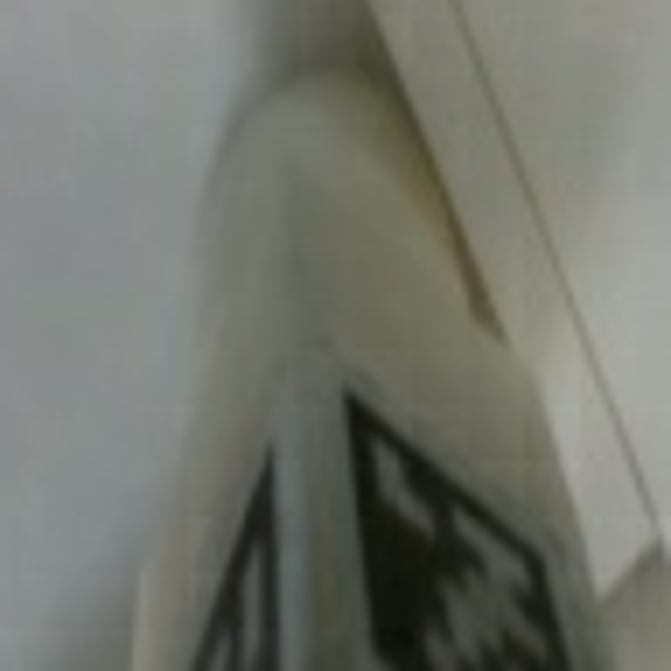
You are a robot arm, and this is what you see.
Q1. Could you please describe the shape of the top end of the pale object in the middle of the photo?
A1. Its top end is rounded.

Q2. depth from camera for pixel (101, 492)
Measure in millimetres. Leave out the unit.
A2. 147

Q3. Could you figure out which of pixel (618, 234) and the spot at (401, 555) is farther away?
A3. pixel (618, 234)

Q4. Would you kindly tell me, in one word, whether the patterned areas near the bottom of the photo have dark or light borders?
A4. Dark

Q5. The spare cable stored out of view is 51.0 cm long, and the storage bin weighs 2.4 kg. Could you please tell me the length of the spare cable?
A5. 51.0 cm

Q6. Depth check: is pixel (325, 325) in front of pixel (569, 220) from the camera's point of view?
A6. Yep.

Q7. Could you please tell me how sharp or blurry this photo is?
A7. Very blurry, low detail

